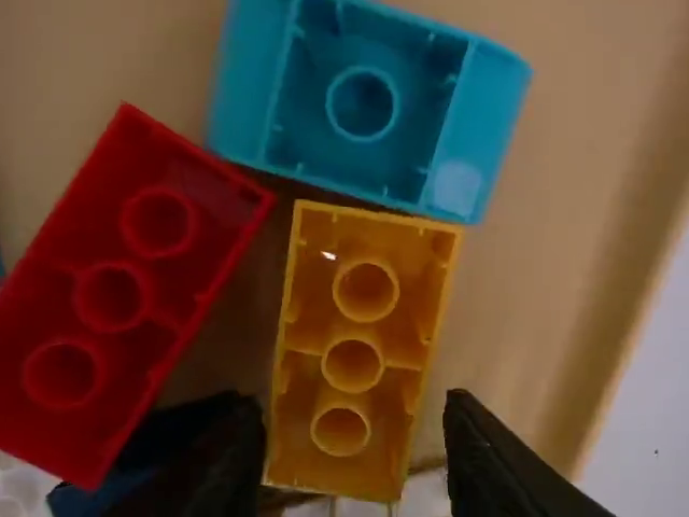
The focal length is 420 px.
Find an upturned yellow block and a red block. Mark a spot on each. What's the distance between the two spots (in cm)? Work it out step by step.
Upturned yellow block: pixel (353, 364), depth ≈ 9.2 cm
Red block: pixel (111, 291), depth ≈ 7.9 cm
Difference across the image ≈ 4.9 cm
Depth difference = 9.2 − 7.9 = 1.3 cm
Straight-line distance = √(difference across the image² + depth difference²) = √(4.9² + 1.3²) = 5.1 cm
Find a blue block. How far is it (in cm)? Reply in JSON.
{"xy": [362, 105], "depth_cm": 8.2}
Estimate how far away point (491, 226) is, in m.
0.10
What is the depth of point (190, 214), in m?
0.08
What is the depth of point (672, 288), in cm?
11.0
